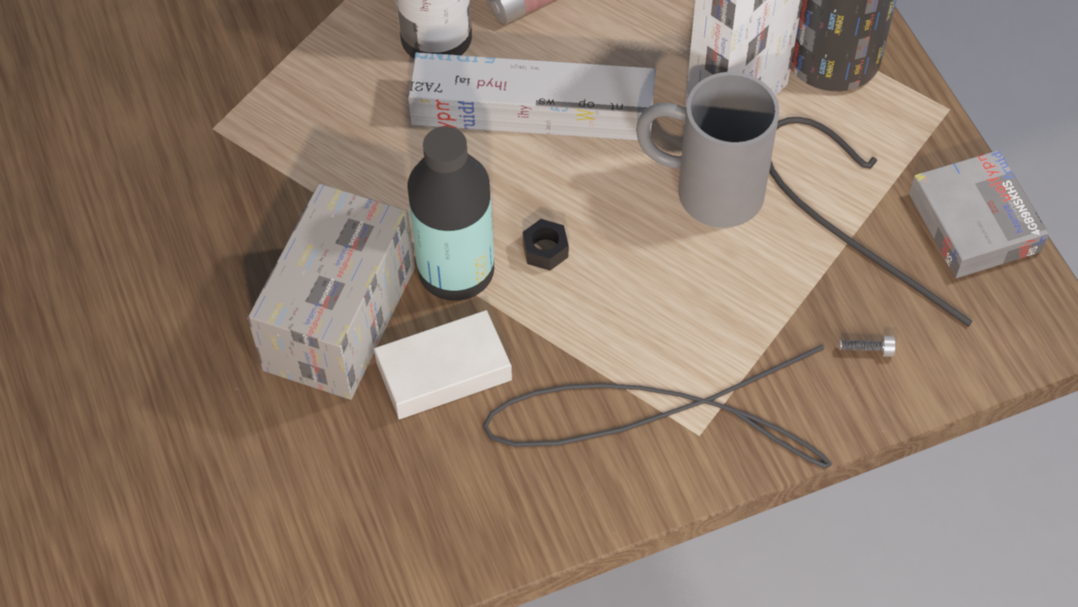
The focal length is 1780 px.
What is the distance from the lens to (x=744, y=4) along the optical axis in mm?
1263

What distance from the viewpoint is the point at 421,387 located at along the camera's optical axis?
4.146 feet

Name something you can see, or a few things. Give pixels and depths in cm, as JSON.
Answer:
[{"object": "bolt", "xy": [869, 345], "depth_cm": 129.2}]

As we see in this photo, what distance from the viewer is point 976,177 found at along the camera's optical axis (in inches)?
53.12

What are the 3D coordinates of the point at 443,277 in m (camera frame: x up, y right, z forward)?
(0.019, -0.070, 1.302)

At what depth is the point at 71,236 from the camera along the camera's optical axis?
1361 mm

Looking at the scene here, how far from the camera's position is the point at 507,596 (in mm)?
1209

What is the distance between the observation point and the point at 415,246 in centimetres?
130.0

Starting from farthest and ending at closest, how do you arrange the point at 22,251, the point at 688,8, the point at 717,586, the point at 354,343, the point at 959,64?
1. the point at 959,64
2. the point at 717,586
3. the point at 688,8
4. the point at 22,251
5. the point at 354,343

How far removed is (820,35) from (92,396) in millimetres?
610

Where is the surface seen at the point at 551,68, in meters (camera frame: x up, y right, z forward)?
(0.183, 0.010, 1.394)

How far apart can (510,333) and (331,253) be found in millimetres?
148

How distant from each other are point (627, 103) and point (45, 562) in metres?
0.547

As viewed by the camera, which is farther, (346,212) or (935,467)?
(935,467)

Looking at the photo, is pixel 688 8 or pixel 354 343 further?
pixel 688 8

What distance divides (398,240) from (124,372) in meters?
0.224

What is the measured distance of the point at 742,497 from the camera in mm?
1242

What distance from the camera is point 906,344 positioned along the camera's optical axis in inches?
51.37
